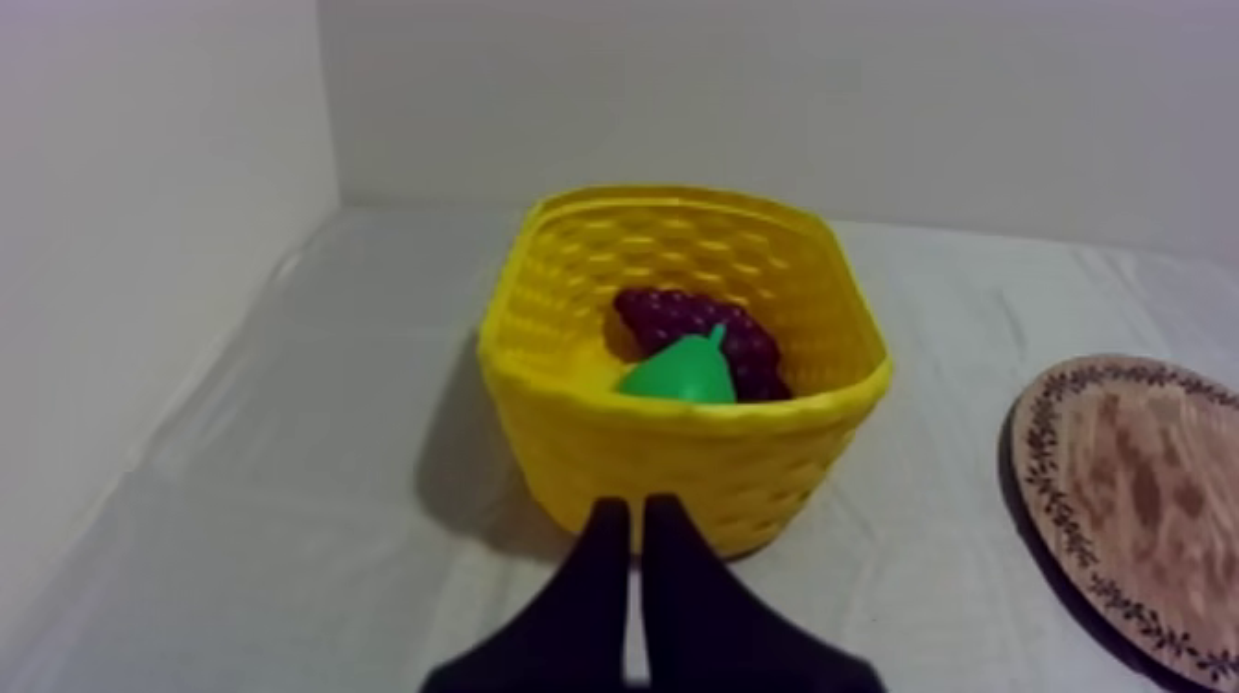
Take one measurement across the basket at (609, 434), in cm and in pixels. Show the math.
Actual span ≈ 17.4 cm
Opposite edges: (480, 334), (878, 400)
Span in the image = √((878 − 480)² + (400 − 334)²) = 403 px
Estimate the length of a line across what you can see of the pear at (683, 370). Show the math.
Actual span ≈ 5.9 cm
Opposite edges: (621, 382), (728, 363)
Span in the image = √((728 − 621)² + (382 − 363)²) = 109 px
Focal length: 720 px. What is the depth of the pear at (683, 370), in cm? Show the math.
Depth = focal length × actual span ÷ span in the image = 720 × 5.9 ÷ 109 = 39.0 cm
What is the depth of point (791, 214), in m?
0.446
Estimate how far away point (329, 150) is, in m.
0.681
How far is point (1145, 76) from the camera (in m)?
0.553
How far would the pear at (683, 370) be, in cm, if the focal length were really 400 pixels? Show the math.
Depth = focal length × actual span ÷ span in the image = 400 × 5.9 ÷ 109 = 21.7 cm
